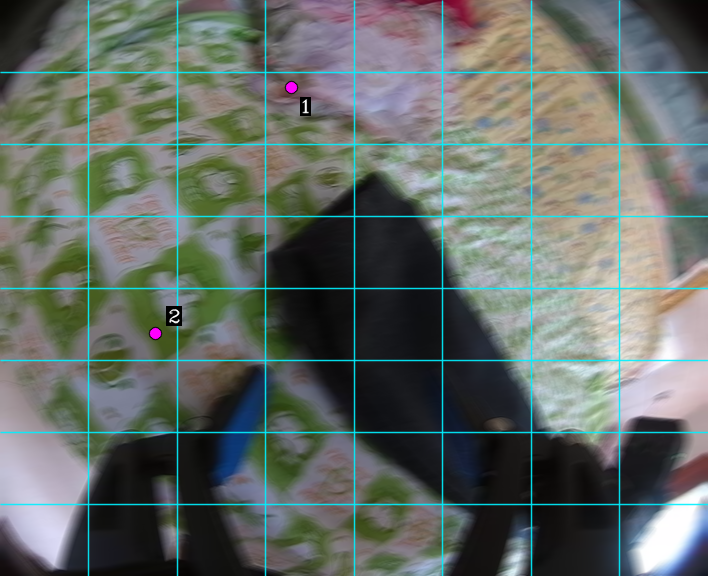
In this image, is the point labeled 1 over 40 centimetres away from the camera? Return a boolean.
False
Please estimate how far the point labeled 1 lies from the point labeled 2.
Straight line: 24 centimetres.
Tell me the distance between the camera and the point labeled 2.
That's 9 centimetres.
